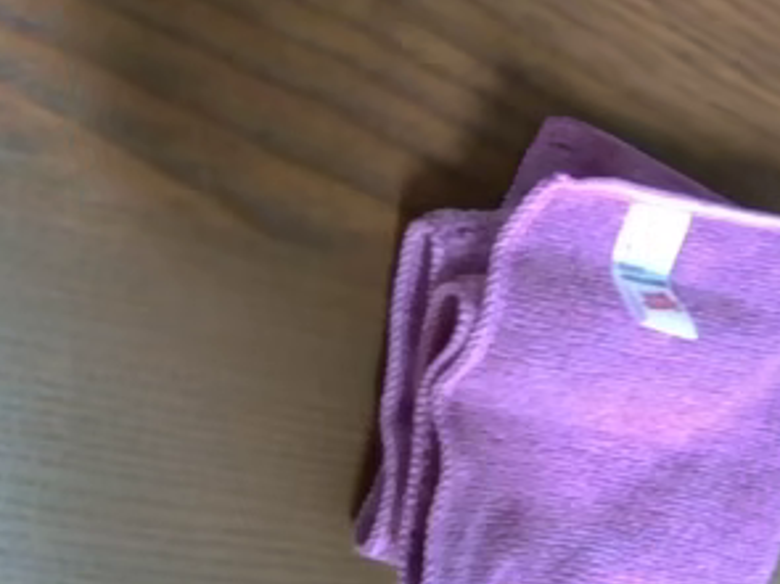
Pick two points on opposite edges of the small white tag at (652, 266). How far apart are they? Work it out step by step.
True span ≈ 3.4 cm
Edge pixels: (648, 203), (657, 330)
Apparent span = √((657 - 648)² + (330 - 203)²) = 127 px
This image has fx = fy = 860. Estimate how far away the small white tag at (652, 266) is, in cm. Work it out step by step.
Distance from the camera = focal length · true span / apparent span = 860 · 3.4 / 127 = 23.0 cm
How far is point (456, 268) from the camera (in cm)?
22.5
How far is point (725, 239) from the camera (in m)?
0.243
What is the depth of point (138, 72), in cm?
20.5
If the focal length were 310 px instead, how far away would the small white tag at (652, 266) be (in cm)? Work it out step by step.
Distance from the camera = focal length · true span / apparent span = 310 · 3.4 / 127 = 8.3 cm
